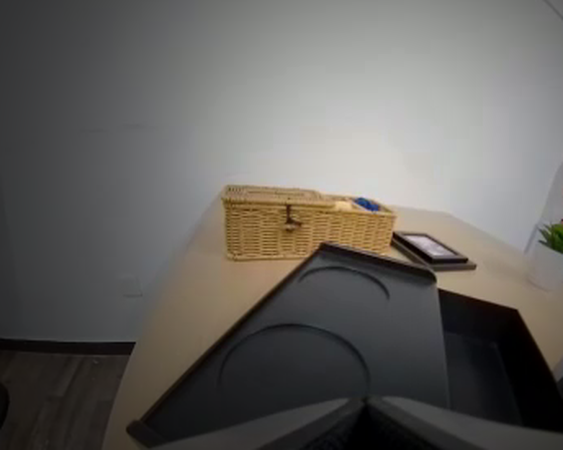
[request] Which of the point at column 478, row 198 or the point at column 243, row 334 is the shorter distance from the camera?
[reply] The point at column 243, row 334.
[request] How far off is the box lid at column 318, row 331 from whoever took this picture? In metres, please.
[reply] 0.151m.
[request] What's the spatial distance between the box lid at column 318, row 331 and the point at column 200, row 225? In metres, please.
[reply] 0.484m.
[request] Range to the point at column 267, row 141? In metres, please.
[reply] 0.856m.
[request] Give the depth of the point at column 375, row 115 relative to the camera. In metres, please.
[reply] 0.843m.
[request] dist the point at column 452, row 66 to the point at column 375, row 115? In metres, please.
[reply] 0.409m.
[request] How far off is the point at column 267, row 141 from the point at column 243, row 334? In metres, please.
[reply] 0.789m.
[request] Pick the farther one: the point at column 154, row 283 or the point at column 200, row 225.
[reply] The point at column 154, row 283.
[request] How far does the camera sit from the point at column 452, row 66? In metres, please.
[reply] 0.781m.
